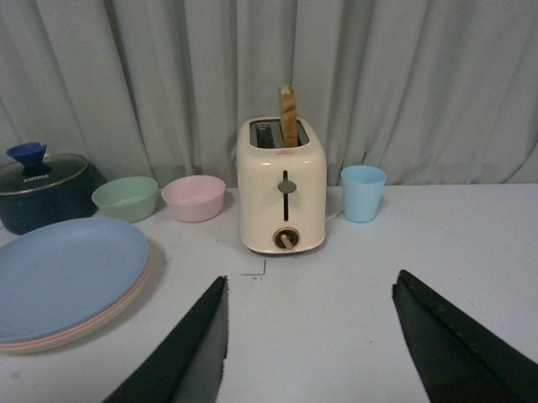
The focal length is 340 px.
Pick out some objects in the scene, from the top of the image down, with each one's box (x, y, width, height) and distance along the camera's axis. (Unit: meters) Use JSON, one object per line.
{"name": "gray curtain", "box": [0, 0, 538, 186], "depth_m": 0.593}
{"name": "bread slice", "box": [279, 86, 19, 62], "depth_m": 0.488}
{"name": "cream toaster", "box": [236, 117, 90, 137], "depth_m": 0.425}
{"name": "dark blue cooking pot", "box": [0, 154, 103, 80], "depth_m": 0.566}
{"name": "light blue cup", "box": [341, 165, 46, 57], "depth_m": 0.552}
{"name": "pink bowl", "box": [161, 175, 64, 47], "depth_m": 0.675}
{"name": "green bowl", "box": [92, 176, 66, 46], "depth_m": 0.682}
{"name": "blue plate", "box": [0, 217, 149, 130], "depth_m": 0.478}

